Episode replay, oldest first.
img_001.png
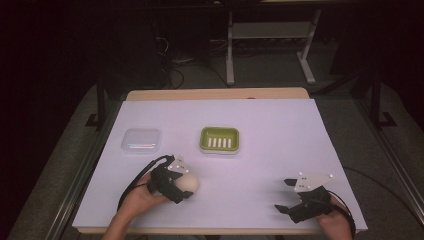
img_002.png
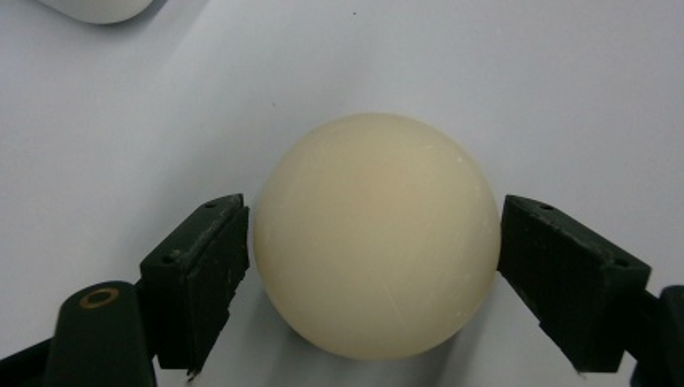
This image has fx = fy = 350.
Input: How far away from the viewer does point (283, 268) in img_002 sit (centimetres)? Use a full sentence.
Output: Relative to the camera, point (283, 268) in img_002 sits at a depth of 7.7 cm.
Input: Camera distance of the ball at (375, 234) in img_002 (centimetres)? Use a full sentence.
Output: Along the camera's viewing axis, the ball at (375, 234) in img_002 is 7.2 cm out.
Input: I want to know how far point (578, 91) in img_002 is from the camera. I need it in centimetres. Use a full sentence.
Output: Measured from the camera, point (578, 91) in img_002 is 13.3 cm away.
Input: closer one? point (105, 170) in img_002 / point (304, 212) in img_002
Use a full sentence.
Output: Comparing how far point (105, 170) in img_002 and point (304, 212) in img_002 are from the camera, the nearer is point (304, 212) in img_002.
